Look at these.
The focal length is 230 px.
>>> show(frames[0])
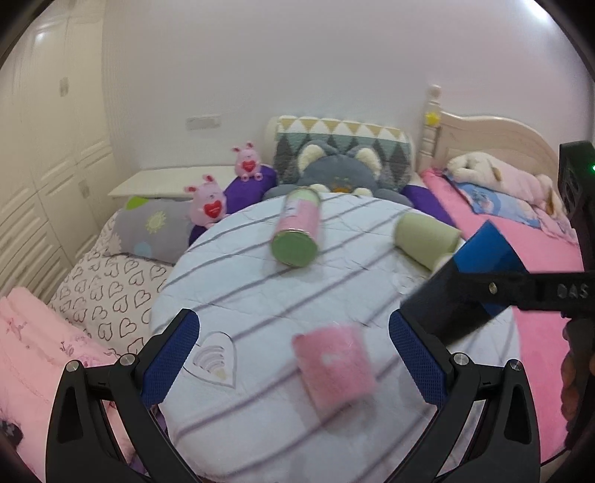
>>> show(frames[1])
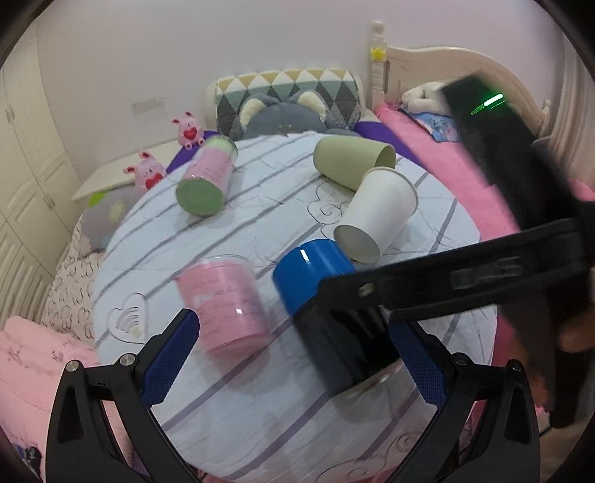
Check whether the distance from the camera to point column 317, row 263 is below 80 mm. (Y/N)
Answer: N
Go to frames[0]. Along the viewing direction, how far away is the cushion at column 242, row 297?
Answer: about 279 mm
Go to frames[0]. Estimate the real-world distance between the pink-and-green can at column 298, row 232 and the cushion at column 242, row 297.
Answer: about 109 mm
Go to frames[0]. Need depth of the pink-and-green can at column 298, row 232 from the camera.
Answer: about 293 mm
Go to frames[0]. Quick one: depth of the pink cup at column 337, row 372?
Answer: about 157 mm
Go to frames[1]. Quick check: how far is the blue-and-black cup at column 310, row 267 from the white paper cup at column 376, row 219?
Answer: about 84 mm
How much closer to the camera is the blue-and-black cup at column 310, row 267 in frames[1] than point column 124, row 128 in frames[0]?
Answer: 1073 mm
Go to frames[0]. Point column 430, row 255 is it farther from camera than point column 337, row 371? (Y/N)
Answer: Y
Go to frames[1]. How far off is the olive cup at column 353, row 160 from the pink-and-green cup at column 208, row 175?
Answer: about 185 mm
